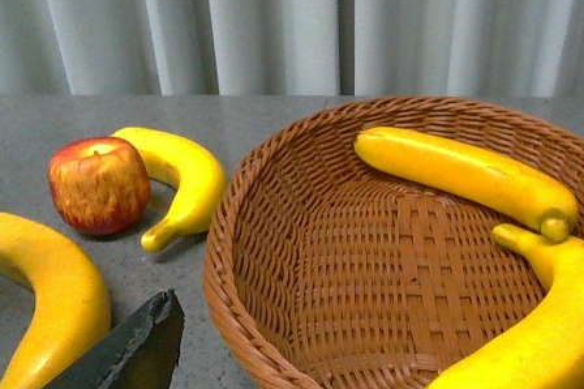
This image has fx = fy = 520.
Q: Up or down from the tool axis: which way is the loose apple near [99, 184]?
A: In the gripper frame, pointing straight at the loose apple near [99, 184] requires the gripper to move down.
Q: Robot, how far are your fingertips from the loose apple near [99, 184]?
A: The fingertips are 31.8 centimeters from the loose apple near [99, 184].
